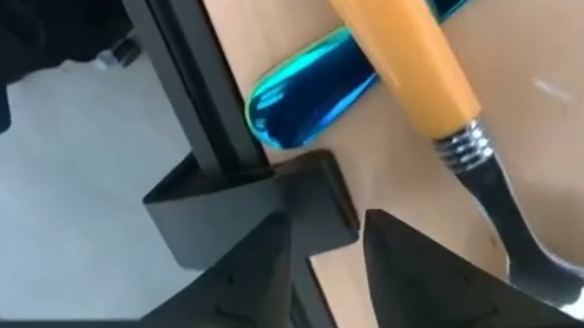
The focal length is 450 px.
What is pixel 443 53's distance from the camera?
0.087m

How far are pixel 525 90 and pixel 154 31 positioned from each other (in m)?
0.086

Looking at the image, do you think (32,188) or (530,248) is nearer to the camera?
(530,248)

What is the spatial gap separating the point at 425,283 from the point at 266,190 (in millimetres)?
52

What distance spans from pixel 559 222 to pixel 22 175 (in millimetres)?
1422

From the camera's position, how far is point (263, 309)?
62mm

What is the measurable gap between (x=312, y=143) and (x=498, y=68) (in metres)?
0.045

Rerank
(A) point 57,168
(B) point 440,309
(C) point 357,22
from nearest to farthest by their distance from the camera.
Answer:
(B) point 440,309, (C) point 357,22, (A) point 57,168

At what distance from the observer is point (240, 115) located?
113mm

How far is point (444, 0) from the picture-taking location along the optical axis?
0.087 m

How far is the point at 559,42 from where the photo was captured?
87 millimetres

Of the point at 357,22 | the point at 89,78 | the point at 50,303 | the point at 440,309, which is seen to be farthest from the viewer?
the point at 50,303

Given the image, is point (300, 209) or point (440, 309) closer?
point (440, 309)

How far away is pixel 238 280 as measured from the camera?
0.069m

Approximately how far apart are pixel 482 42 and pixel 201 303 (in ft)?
0.241

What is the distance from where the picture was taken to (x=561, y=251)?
0.110 meters

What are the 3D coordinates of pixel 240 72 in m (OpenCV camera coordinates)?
(-0.013, -0.022, 0.109)

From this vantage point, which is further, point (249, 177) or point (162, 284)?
point (162, 284)

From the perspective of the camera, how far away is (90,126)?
1106 mm

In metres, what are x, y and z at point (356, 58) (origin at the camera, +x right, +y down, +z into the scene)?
(0.014, -0.022, 0.095)

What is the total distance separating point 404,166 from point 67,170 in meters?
1.267

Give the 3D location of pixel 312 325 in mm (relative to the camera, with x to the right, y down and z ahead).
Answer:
(6, 52, 146)

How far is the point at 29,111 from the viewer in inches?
44.85
